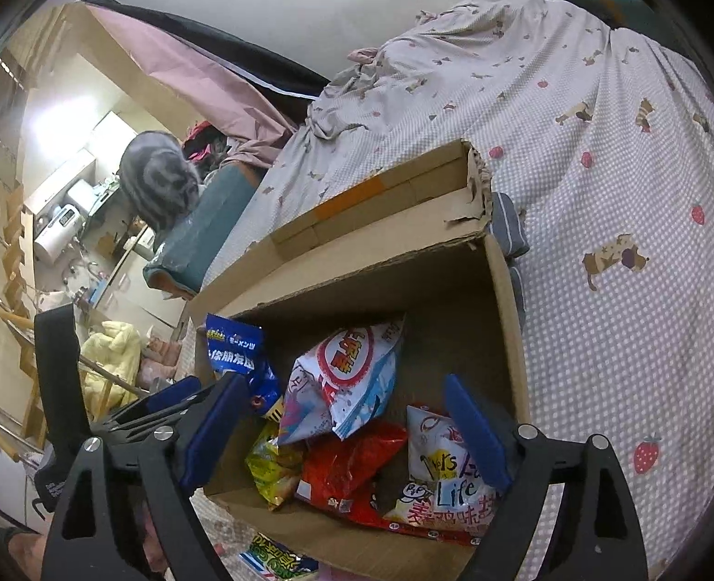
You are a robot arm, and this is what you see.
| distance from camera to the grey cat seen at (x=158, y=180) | 46 cm |
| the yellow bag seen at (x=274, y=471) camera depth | 21 cm |
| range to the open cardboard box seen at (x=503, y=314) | 11 cm |
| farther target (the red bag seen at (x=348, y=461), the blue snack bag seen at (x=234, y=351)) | the blue snack bag |
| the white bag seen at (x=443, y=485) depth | 13 cm |
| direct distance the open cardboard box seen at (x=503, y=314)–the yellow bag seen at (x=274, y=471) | 23 cm |
